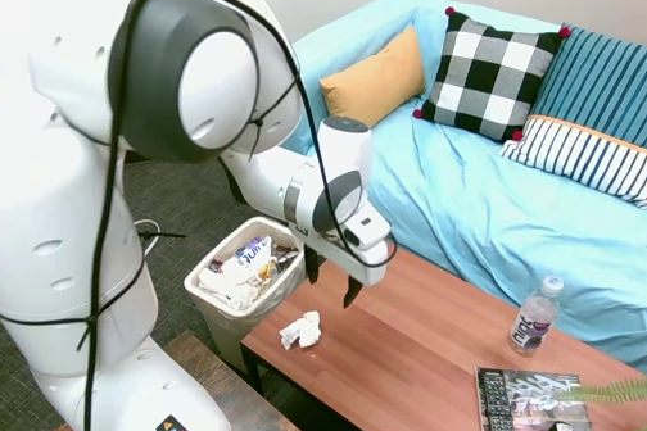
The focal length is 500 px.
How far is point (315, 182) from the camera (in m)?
0.67
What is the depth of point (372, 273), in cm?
81.6
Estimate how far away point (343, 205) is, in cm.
70.1
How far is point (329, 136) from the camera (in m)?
0.71
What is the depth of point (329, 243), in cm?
85.8
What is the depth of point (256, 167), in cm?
70.3
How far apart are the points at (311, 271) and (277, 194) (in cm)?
28.9
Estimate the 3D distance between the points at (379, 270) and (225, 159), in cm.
31.9
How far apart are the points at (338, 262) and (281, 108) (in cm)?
42.3
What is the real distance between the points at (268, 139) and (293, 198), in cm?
18.6
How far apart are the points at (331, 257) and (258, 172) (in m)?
0.23
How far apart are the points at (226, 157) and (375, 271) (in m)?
0.31
